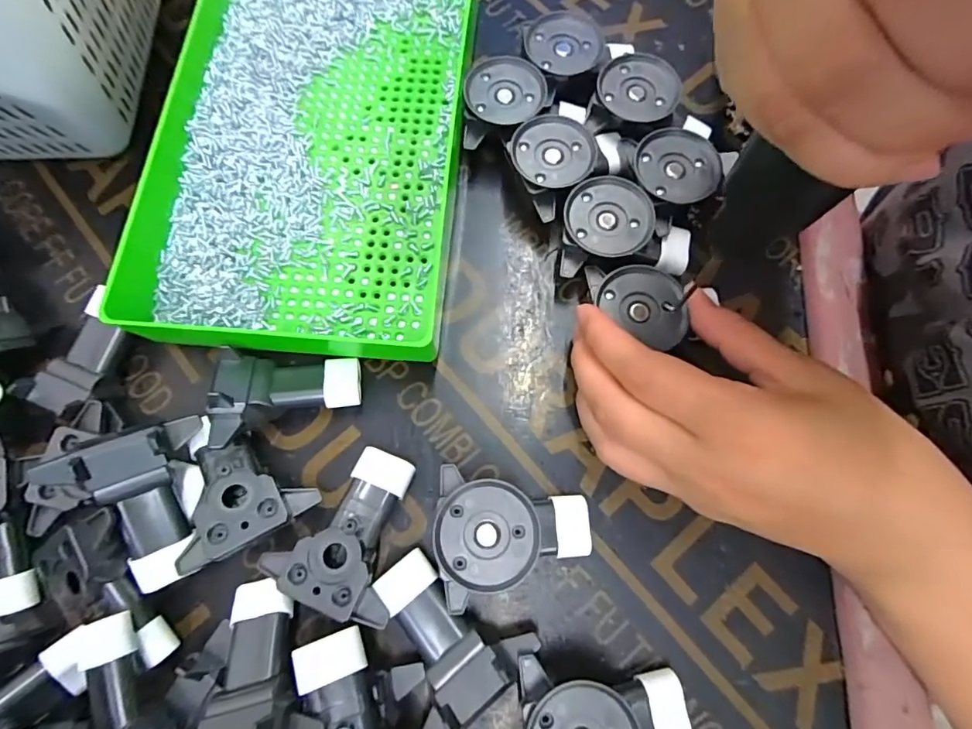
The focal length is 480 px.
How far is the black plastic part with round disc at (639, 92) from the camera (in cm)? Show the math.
Edges: (596, 88), (682, 88)
Physical size ≈ 4.7 cm
Size in the image = 682 - 596 = 86 px
Depth = focal length · physical size / size in the image = 480 · 4.7 / 86 = 26.2 cm
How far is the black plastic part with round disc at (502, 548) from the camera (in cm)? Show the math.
Edges: (432, 539), (592, 539)
Physical size ≈ 6.8 cm
Size in the image = 592 - 432 = 160 px
Depth = focal length · physical size / size in the image = 480 · 6.8 / 160 = 20.4 cm
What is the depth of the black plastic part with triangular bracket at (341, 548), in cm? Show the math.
Edges: (370, 445), (339, 623)
Physical size ≈ 7.8 cm
Size in the image = √((370 - 339)² + (623 - 445)²) = 181 px
Depth = focal length · physical size / size in the image = 480 · 7.8 / 181 = 20.7 cm
